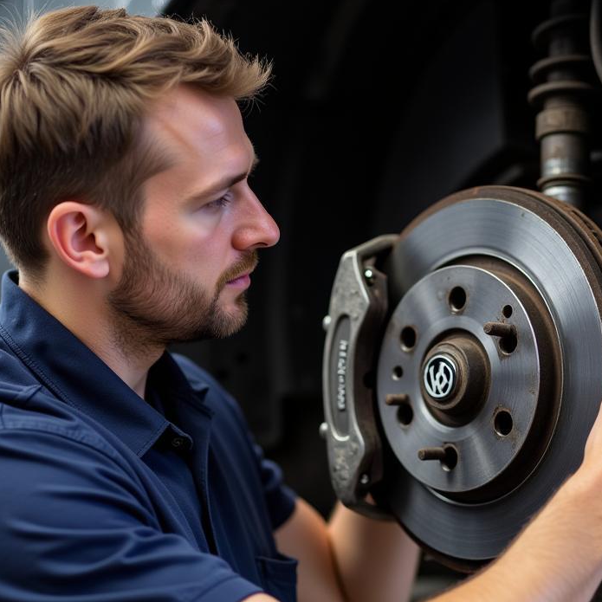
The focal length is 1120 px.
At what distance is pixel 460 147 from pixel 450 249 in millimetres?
251

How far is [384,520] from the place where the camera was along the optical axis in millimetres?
1092

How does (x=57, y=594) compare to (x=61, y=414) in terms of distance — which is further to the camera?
(x=61, y=414)

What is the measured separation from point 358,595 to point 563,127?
559 mm

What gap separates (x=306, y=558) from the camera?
1.23 metres

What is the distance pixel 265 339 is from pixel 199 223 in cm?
40

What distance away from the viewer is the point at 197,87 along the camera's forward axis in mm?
973

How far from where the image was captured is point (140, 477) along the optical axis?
34.8 inches

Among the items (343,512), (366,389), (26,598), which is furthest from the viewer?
(343,512)

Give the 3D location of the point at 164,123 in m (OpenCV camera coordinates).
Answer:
(-0.11, -0.15, 0.94)

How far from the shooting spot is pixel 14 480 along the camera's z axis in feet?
2.52

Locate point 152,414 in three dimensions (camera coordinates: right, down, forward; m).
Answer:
(-0.13, 0.10, 0.96)

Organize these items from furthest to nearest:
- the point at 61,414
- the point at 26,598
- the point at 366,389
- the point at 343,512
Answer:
the point at 343,512 → the point at 366,389 → the point at 61,414 → the point at 26,598

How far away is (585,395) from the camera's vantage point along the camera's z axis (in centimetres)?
87

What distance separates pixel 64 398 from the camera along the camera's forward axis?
3.02ft

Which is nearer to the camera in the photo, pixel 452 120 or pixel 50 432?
pixel 50 432

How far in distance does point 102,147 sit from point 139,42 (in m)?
0.10

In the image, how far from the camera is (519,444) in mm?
891

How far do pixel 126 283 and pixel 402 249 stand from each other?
0.86ft

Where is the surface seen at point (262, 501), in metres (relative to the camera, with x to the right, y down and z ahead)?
(-0.04, 0.21, 1.18)

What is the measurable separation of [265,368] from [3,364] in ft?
1.53

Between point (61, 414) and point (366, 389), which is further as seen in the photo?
point (366, 389)

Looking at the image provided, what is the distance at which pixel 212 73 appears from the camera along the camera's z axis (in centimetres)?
96
